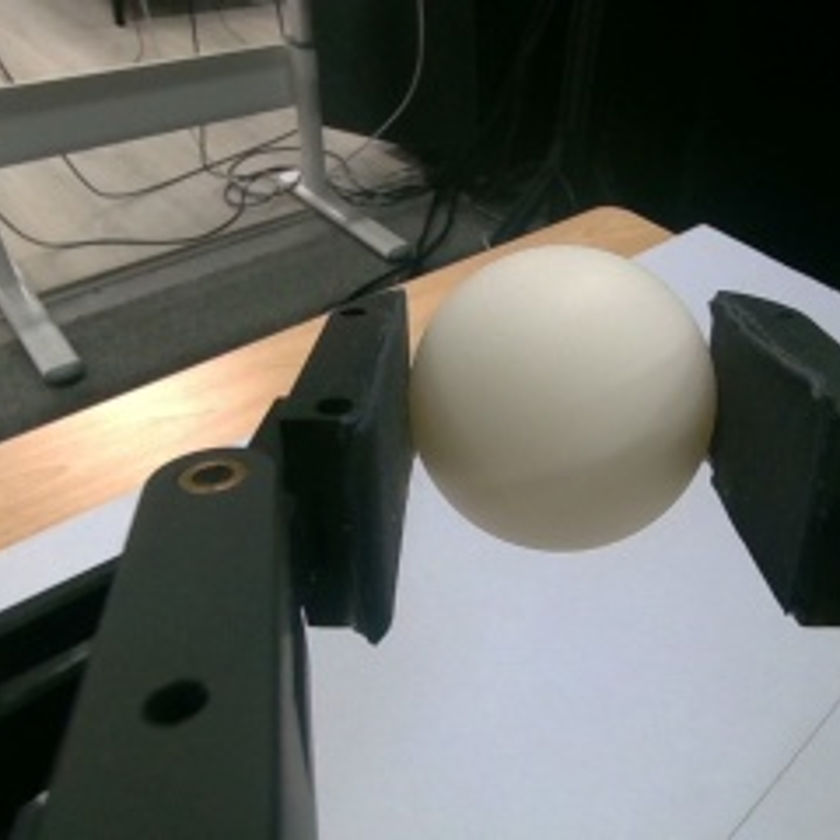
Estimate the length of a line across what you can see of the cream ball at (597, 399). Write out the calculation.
Physical size ~ 4.2 cm
Edge pixels: (414, 399), (715, 399)
Apparent size = 715 - 414 = 301 px
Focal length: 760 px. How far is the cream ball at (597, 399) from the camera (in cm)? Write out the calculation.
Depth = focal length * physical size / apparent size = 760 * 4.2 / 301 = 10.6 cm
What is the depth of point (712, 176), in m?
1.49
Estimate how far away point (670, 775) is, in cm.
29.5
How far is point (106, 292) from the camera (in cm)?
173.4
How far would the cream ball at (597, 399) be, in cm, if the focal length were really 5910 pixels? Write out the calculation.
Depth = focal length * physical size / apparent size = 5910 * 4.2 / 301 = 82.5 cm
